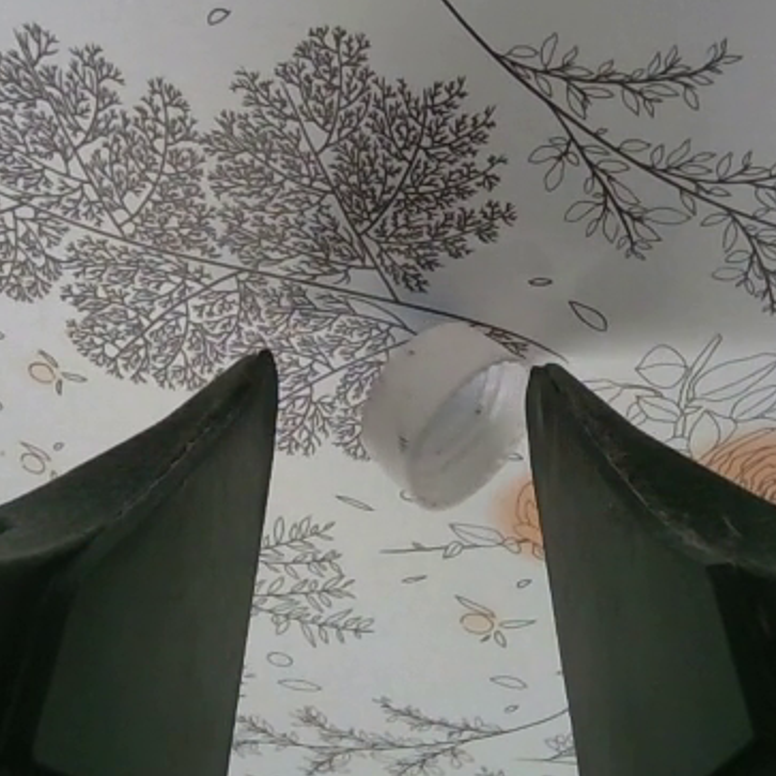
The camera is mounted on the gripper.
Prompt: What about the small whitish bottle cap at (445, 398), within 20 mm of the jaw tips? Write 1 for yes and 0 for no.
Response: 1

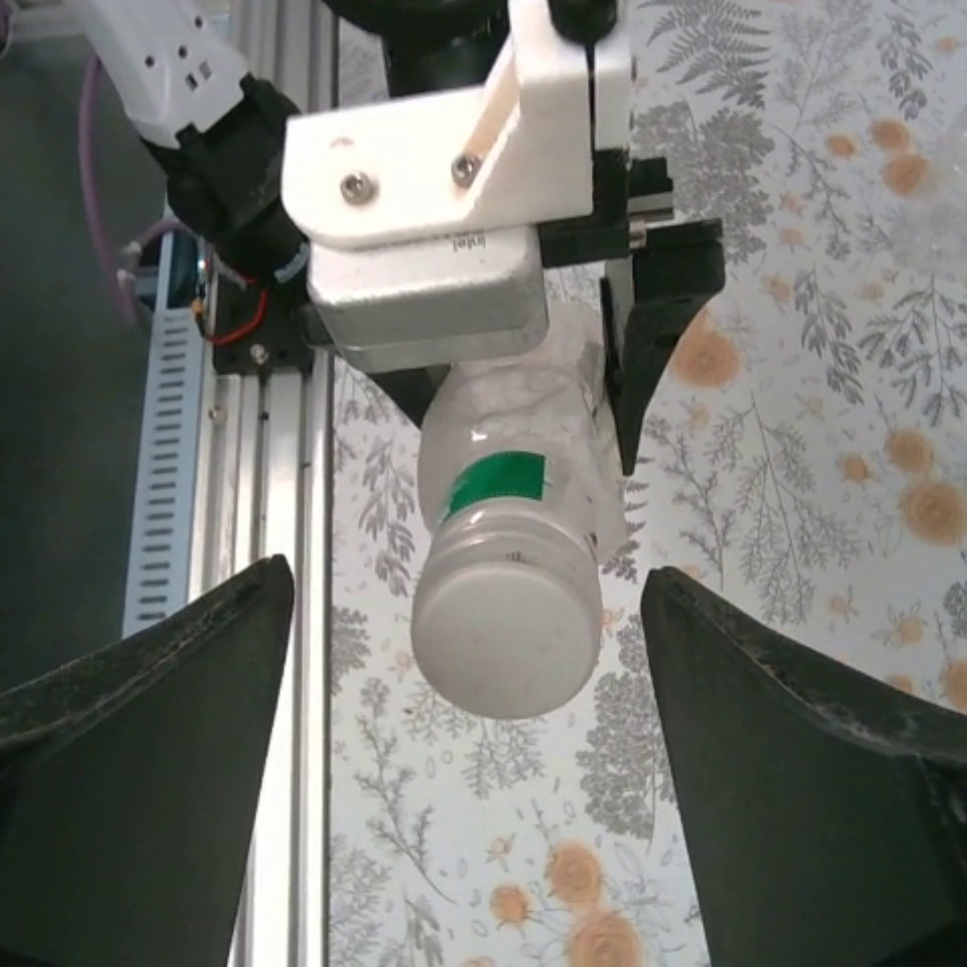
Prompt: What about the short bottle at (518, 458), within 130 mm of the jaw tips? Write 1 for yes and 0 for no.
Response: 1

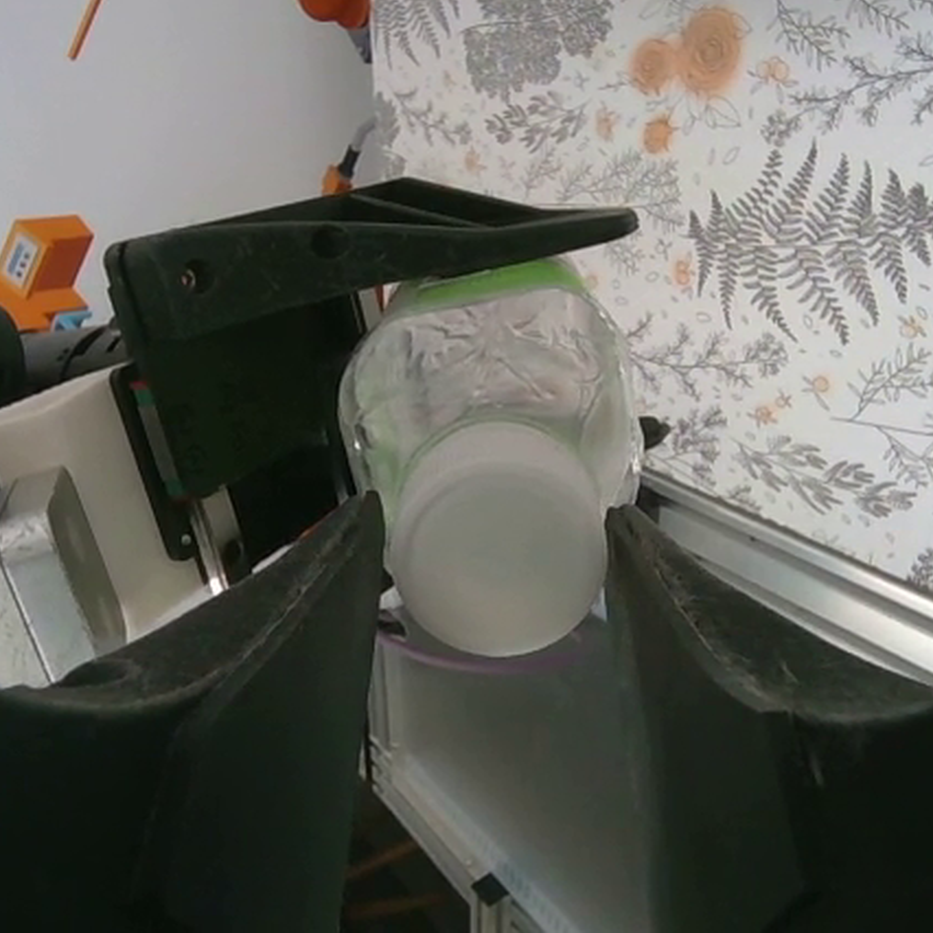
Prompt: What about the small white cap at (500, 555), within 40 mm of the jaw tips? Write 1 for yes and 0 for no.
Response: 1

